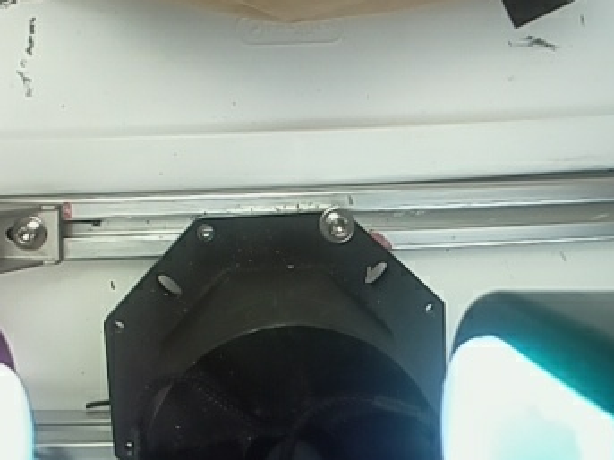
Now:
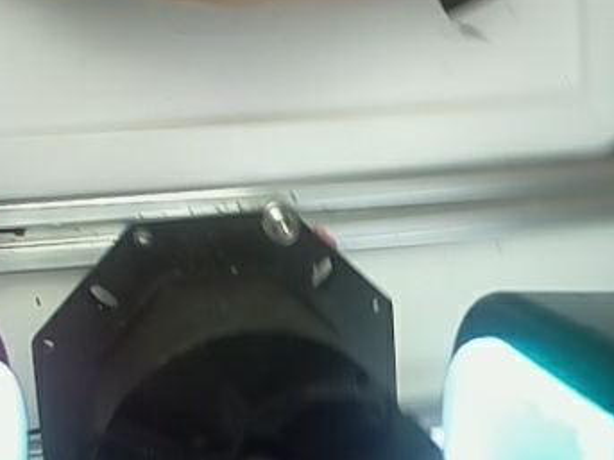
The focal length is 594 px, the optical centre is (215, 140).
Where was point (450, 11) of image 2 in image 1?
[518, 23]
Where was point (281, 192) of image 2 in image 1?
[340, 194]
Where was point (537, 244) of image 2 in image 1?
[602, 257]
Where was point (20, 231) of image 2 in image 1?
[97, 222]
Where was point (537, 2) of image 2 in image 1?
[611, 12]
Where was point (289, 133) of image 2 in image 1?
[351, 139]
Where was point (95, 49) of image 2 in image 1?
[170, 57]
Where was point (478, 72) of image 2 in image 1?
[546, 82]
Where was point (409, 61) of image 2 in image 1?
[474, 71]
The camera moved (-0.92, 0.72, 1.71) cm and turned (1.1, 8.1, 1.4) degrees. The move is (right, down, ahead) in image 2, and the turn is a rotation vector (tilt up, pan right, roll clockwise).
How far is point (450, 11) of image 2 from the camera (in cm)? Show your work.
Same point in image 1: (518, 23)
Lens distortion: too large to triangulate
Depth ≈ 29.0 cm
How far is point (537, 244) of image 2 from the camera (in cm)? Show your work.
Same point in image 1: (602, 257)
Lens distortion: too large to triangulate
Depth ≈ 28.9 cm
